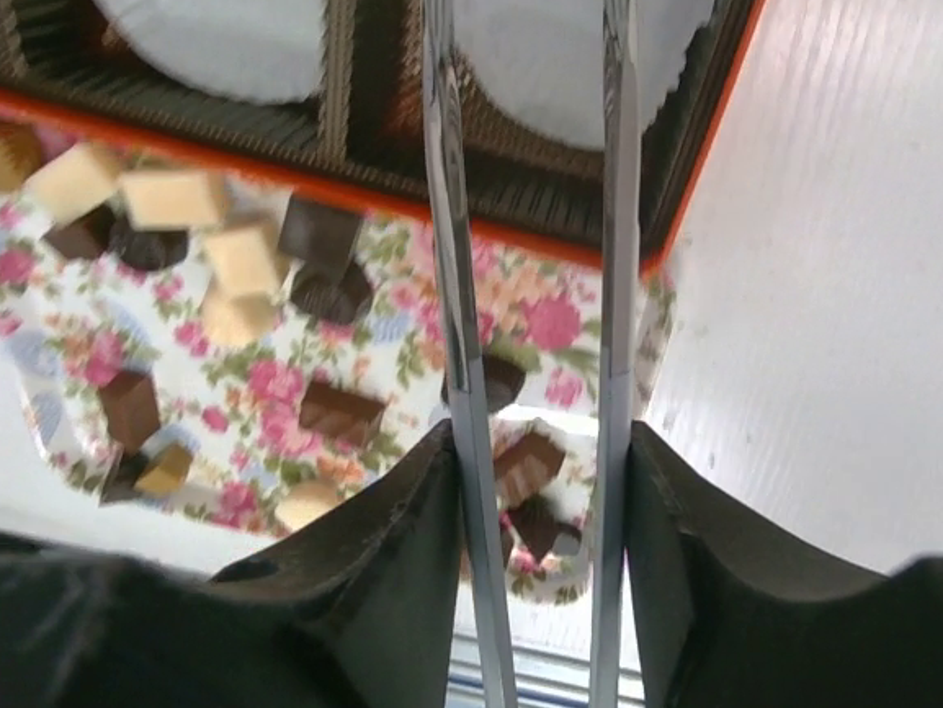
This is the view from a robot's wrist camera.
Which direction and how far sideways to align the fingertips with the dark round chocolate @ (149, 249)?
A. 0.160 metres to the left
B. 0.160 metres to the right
A

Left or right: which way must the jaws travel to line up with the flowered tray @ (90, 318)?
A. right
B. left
B

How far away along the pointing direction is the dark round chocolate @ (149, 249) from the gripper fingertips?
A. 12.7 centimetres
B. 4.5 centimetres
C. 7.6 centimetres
A

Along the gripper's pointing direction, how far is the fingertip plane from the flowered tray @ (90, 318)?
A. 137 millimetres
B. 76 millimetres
A

